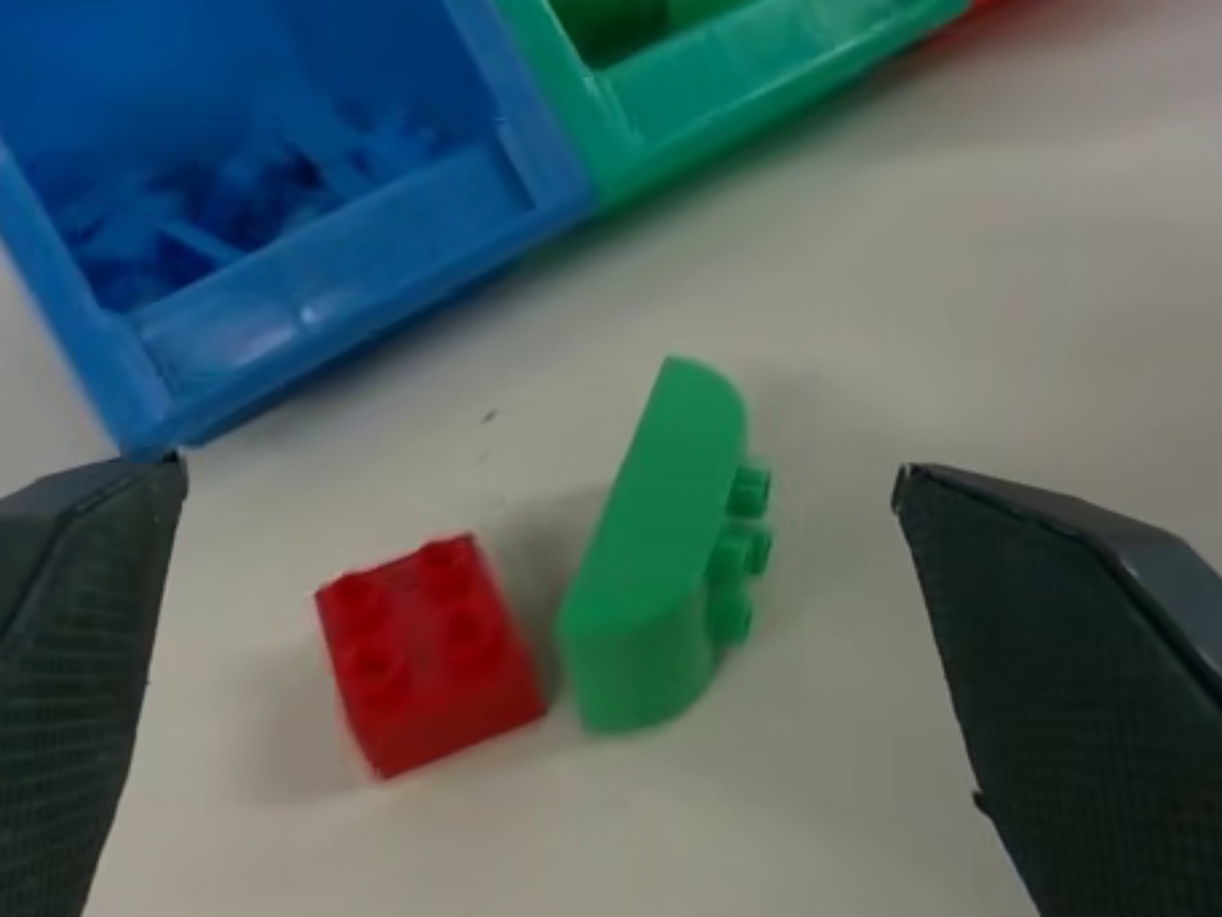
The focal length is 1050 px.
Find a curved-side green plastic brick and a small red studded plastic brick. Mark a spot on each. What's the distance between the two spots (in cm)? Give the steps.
Curved-side green plastic brick: pixel (653, 546), depth ≈ 17.6 cm
Small red studded plastic brick: pixel (426, 653), depth ≈ 18.3 cm
Gap across the image ≈ 4.3 cm
Depth gap = 18.3 − 17.6 = 0.7 cm
Total distance = √(gap across the image² + depth gap²) = √(4.3² + 0.7²) = 4.4 cm
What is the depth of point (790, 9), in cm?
26.6
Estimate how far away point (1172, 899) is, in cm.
6.4
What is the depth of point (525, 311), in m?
0.27
